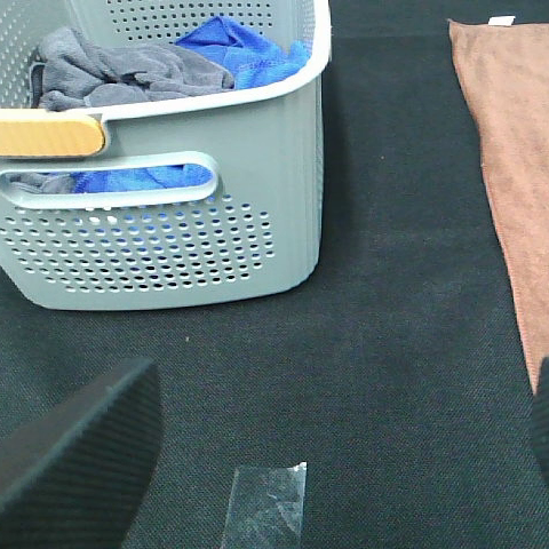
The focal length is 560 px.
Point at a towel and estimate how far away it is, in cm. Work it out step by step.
Location: (84, 73)
Endpoints: (32, 72), (197, 54)
Size in the image = sqrt((197 - 32)^2 + (72 - 54)^2) = 166 px
True size: about 14.5 cm
Depth = focal length * true size / size in the image = 560 * 14.5 / 166 = 48.9 cm
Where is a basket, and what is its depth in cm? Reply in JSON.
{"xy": [233, 237], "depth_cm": 37.2}
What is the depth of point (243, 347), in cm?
41.1
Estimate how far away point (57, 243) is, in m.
0.360
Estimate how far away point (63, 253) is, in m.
0.367
